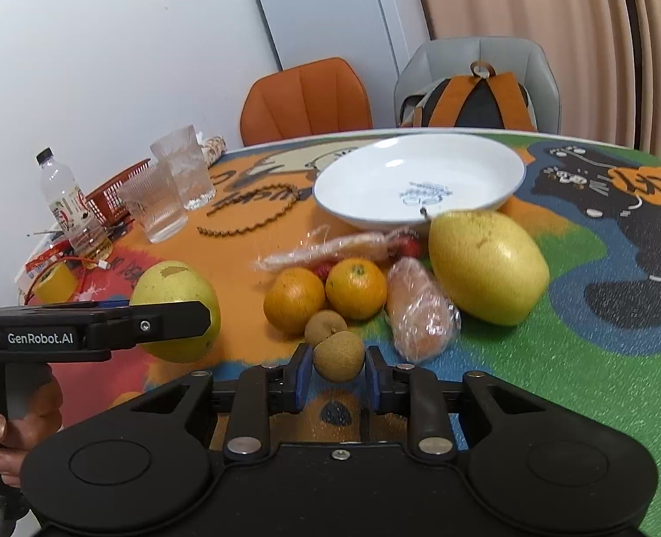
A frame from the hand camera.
The spot at column 255, row 43 — depth?
(1) 60.2 cm
(2) 34.4 cm
(3) 105.4 cm
3
The spot at column 85, row 284 — depth?
(1) 59.3 cm
(2) 40.8 cm
2
The spot at column 562, row 402 — depth?
(1) 12.8 cm
(2) 4.2 cm
(3) 2.4 cm
(4) 7.3 cm
1
The spot at column 176, row 326 — depth?
(1) 23.9 cm
(2) 14.7 cm
(3) 38.9 cm
2
The spot at column 614, row 337 — depth?
(1) 14.0 cm
(2) 9.5 cm
1
The spot at column 417, row 20 — depth?
(1) 102.5 cm
(2) 73.2 cm
1
What depth would a depth sensor at the camera report for the spot at column 583, row 260?
(1) 69.2 cm
(2) 36.8 cm
(3) 19.5 cm
3
